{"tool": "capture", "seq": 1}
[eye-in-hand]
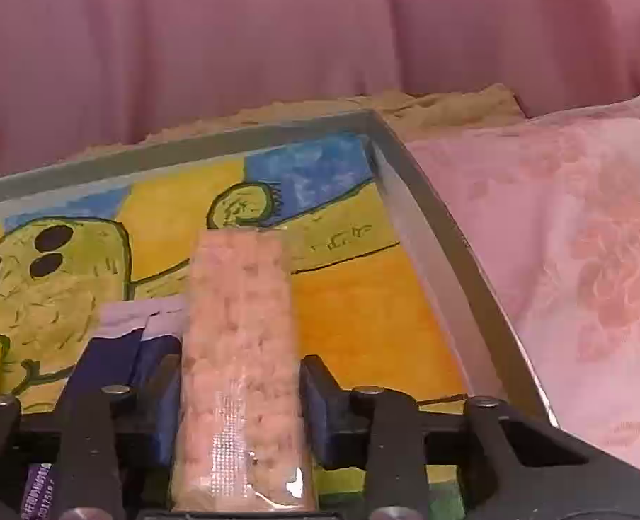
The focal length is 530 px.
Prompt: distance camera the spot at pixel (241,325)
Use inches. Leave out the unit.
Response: 5.2

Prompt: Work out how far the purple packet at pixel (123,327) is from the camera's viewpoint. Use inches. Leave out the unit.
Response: 8.1

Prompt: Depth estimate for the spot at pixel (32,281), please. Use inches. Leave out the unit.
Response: 9.7

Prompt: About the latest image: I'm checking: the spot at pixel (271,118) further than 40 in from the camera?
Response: no

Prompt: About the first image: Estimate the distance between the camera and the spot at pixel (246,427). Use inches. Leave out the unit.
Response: 4.4

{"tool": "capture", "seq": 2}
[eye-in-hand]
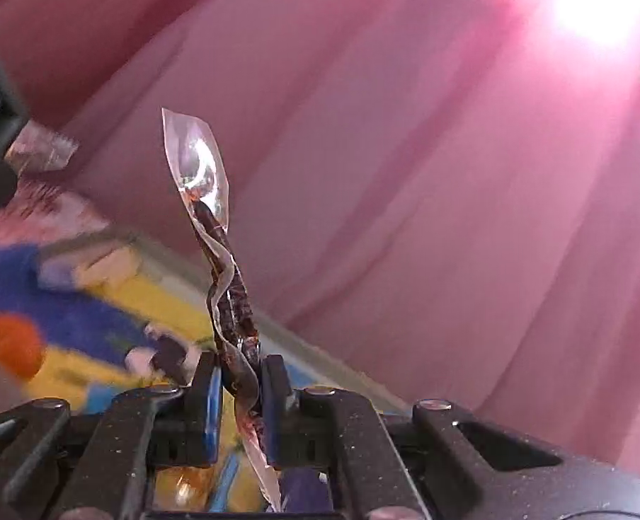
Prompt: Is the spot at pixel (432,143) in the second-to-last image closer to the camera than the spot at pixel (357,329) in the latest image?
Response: yes

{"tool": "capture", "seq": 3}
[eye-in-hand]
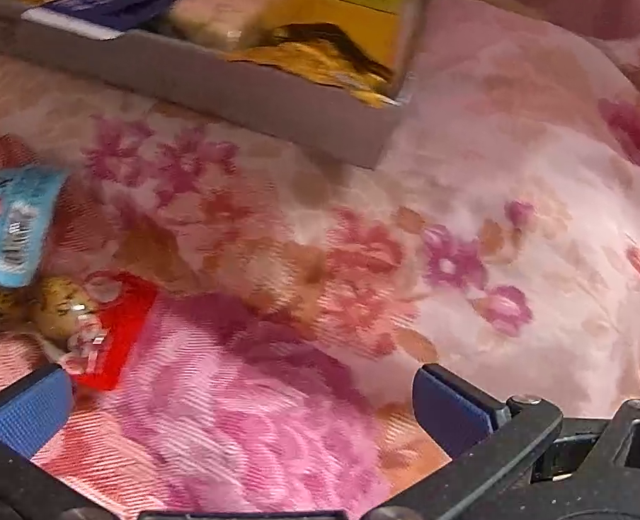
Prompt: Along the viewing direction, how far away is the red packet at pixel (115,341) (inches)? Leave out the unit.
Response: 7.6

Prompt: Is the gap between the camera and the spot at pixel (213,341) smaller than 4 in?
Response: no

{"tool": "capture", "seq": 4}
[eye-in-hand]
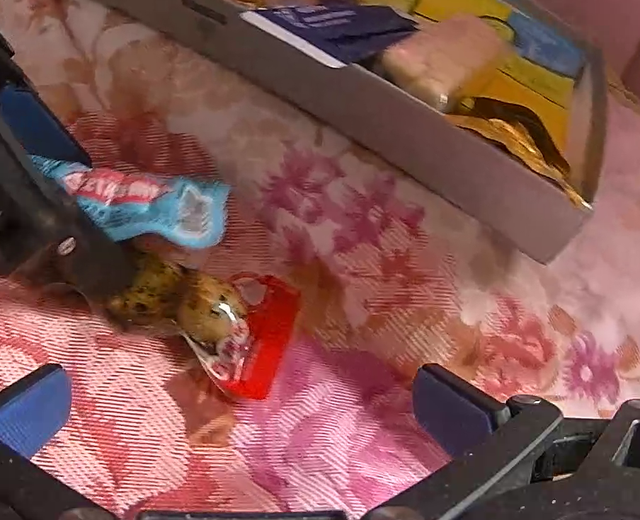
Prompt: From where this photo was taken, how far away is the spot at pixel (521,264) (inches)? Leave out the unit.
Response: 9.1

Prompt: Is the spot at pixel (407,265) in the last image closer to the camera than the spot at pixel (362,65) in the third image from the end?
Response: yes

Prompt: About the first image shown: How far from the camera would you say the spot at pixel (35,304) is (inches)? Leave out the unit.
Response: 9.1

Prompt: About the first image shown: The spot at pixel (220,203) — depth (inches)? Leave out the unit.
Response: 10.8

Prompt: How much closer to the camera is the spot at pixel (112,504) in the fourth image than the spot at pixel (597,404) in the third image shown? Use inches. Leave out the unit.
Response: 2.6

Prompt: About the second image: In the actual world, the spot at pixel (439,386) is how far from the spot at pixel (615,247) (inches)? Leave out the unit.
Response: 11.0

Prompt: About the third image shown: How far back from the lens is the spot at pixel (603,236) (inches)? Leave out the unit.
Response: 9.4

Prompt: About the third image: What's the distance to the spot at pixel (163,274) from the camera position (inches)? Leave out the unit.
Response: 8.7

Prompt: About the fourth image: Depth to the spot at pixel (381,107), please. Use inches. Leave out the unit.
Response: 8.0

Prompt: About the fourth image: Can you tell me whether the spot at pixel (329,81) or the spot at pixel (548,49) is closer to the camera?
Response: spot at pixel (329,81)

